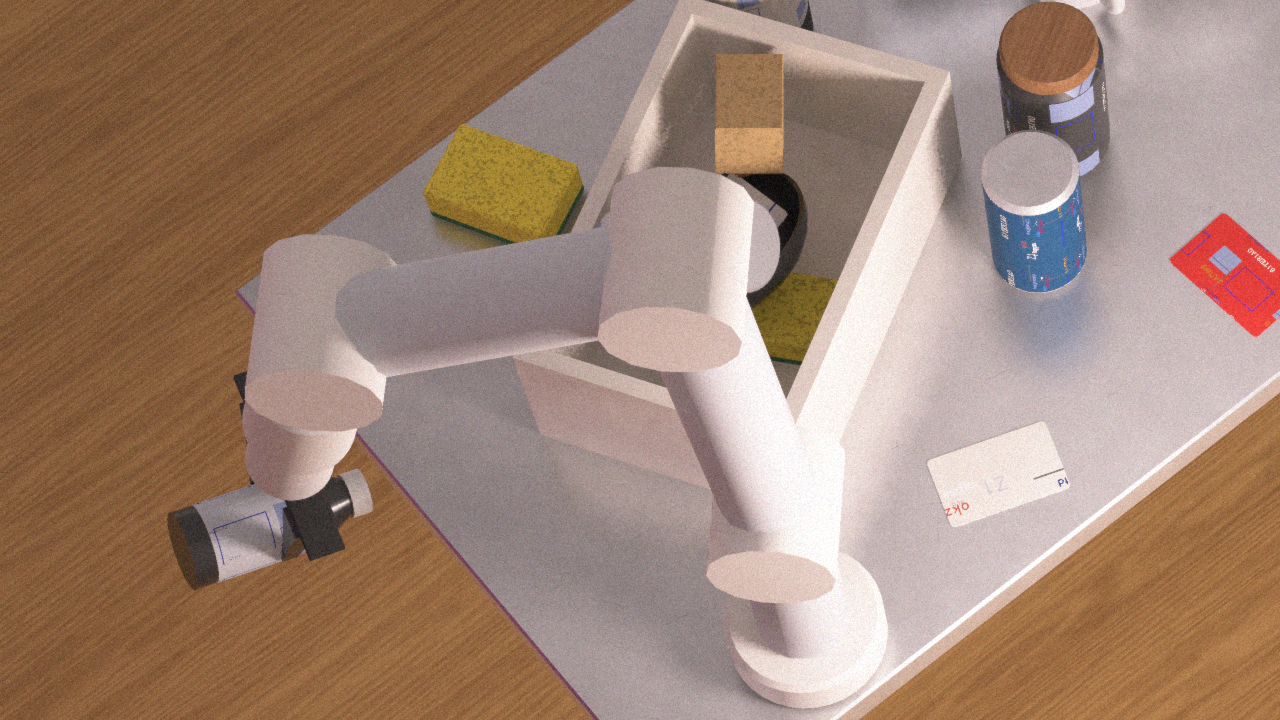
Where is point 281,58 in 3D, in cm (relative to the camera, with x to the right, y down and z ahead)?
(-33.8, -28.4, 409.3)

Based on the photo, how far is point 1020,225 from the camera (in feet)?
9.618

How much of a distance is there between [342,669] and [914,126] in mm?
1047

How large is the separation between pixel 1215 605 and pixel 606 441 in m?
0.904

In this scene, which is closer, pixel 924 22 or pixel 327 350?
pixel 327 350

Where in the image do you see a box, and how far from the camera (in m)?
[749,113], 2.970 m

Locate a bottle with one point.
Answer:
[248,529]

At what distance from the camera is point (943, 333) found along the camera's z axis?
3.018 meters

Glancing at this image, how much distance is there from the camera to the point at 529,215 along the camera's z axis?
3066 mm

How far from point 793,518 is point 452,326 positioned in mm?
316

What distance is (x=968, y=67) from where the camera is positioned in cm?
311.1

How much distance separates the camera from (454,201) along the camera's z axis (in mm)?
3080

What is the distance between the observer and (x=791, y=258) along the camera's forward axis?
293.7 centimetres

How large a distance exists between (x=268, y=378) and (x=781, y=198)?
596mm

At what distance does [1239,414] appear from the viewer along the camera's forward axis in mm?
2974

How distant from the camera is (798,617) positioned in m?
2.822

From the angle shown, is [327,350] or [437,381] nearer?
[327,350]

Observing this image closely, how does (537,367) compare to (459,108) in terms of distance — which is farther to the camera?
(459,108)

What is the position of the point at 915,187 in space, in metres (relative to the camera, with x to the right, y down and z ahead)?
(0.189, -0.118, 2.980)
